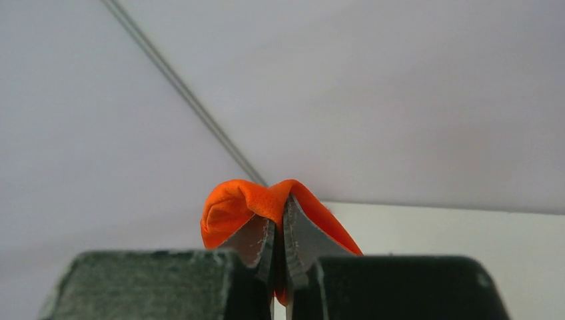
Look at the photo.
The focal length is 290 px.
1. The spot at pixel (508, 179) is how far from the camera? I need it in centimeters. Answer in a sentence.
The estimated depth of the spot at pixel (508, 179) from the camera is 59.5 cm.
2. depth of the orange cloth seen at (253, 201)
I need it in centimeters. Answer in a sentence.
The orange cloth seen at (253, 201) lies at roughly 11.2 cm from the camera.
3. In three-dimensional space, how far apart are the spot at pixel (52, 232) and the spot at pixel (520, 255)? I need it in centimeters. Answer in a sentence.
The direct distance between the spot at pixel (52, 232) and the spot at pixel (520, 255) works out to 113.0 cm.
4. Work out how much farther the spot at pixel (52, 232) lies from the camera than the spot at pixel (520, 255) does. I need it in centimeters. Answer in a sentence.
The depth of the spot at pixel (52, 232) minus the depth of the spot at pixel (520, 255) comes out to 20.3 cm.
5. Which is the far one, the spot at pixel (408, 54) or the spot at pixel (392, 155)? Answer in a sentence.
Comparing how far the spot at pixel (408, 54) and the spot at pixel (392, 155) are from the camera, the farther is the spot at pixel (392, 155).
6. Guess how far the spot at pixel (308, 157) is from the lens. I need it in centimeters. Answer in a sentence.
The depth of the spot at pixel (308, 157) is 85.0 cm.
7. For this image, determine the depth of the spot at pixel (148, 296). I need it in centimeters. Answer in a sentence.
From where the picture was taken, the spot at pixel (148, 296) is about 3.0 cm away.
